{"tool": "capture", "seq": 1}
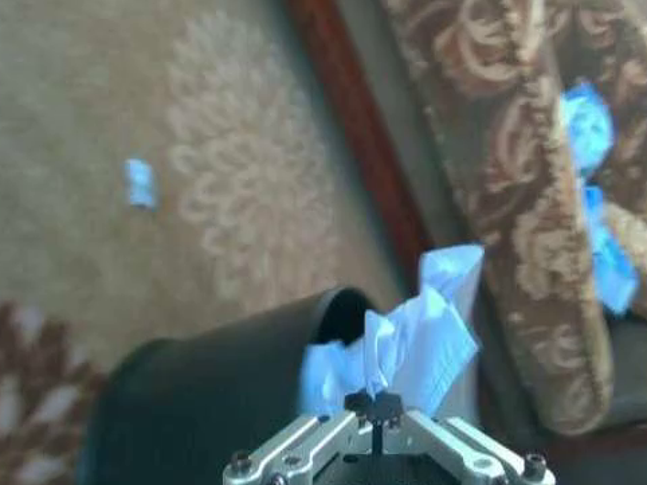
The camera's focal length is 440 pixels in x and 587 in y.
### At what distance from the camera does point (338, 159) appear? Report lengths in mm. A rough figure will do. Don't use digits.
one thousand seventeen millimetres

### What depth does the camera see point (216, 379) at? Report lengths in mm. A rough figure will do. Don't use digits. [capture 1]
three hundred eighty millimetres

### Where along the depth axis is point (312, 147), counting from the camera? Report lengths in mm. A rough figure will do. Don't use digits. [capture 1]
nine hundred twenty-eight millimetres

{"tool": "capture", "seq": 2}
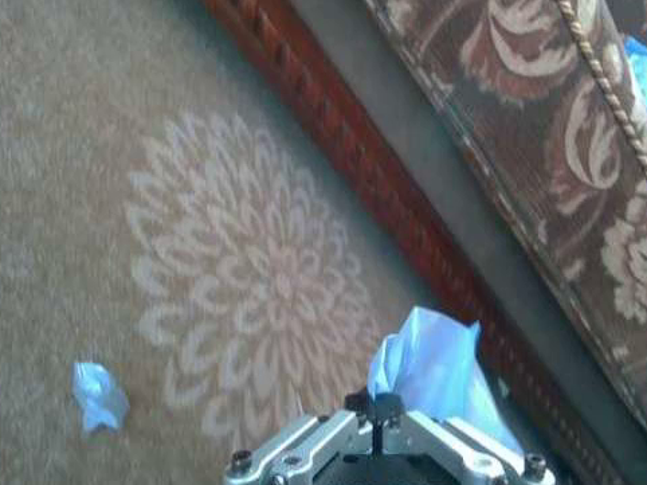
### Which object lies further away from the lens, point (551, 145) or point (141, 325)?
point (551, 145)

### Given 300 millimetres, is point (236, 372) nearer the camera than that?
no

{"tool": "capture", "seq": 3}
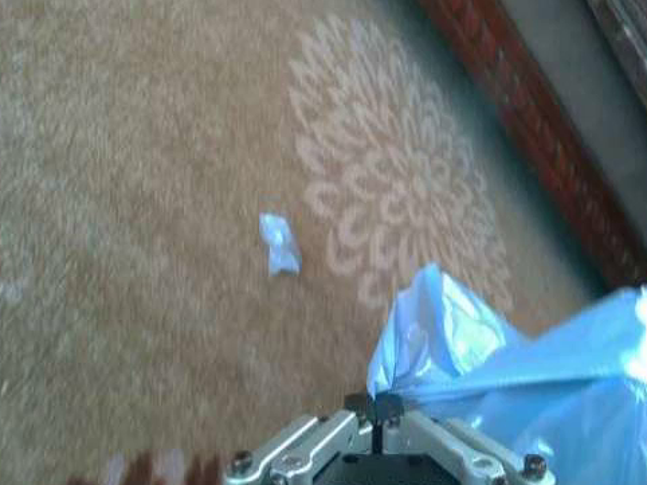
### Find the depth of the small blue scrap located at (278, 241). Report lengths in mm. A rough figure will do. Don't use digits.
four hundred six millimetres

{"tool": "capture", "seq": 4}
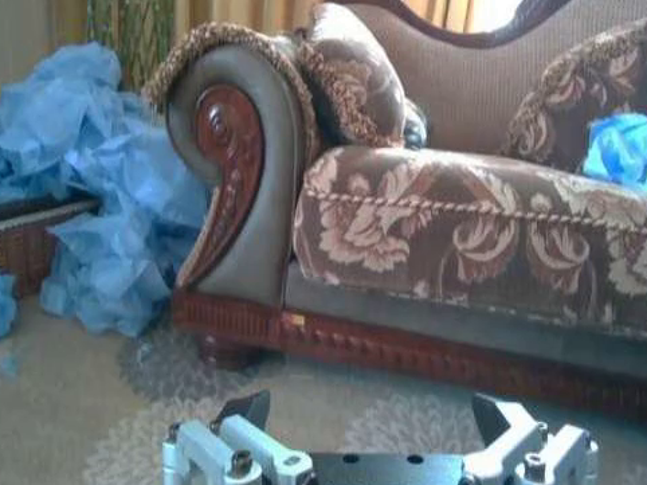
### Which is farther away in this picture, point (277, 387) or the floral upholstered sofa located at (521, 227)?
point (277, 387)

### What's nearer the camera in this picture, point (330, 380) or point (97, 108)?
point (330, 380)

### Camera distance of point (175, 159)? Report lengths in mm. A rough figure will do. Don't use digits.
one thousand three hundred twenty-three millimetres

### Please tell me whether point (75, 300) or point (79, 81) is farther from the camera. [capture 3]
point (79, 81)

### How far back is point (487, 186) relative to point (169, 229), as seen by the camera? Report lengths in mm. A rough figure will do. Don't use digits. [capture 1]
two hundred fifteen millimetres

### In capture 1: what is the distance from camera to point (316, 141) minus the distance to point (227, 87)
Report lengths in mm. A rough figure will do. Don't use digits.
two hundred nineteen millimetres

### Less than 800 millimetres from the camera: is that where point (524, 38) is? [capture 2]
yes

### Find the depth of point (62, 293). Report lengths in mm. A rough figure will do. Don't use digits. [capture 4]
one thousand two hundred seventeen millimetres

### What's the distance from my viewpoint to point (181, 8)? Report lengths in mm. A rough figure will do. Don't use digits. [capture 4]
two thousand ninety millimetres

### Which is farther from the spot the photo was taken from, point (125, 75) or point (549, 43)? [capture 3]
point (549, 43)

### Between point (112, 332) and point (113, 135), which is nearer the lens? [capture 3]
point (112, 332)

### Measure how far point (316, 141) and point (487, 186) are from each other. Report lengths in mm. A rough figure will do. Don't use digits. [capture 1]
three hundred sixty-four millimetres

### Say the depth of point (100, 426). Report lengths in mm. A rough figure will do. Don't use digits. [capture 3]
two hundred seventy-nine millimetres

